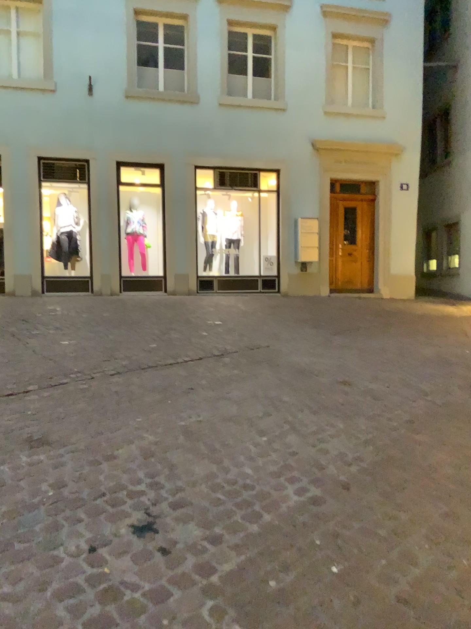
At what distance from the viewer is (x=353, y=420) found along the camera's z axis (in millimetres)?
3471

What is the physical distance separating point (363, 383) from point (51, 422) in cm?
246

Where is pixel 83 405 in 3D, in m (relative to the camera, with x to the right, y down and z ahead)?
(-1.05, 0.68, 3.58)

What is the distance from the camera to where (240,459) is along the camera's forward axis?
283 centimetres

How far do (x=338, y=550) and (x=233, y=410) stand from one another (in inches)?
63.3

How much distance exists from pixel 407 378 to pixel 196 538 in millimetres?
2929

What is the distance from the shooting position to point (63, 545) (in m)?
2.02

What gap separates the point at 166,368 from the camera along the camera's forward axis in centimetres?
453

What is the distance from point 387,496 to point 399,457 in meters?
0.49

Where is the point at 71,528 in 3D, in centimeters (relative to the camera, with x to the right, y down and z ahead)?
(-68, 91, 214)

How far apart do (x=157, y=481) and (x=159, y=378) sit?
1.73m

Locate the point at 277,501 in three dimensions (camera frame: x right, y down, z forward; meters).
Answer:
(0.20, 0.90, 2.41)

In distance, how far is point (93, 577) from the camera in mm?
1857

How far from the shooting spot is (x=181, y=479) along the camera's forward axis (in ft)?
8.46

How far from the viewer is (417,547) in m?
2.07

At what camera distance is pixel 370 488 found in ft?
8.34

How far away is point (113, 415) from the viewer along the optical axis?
3408mm
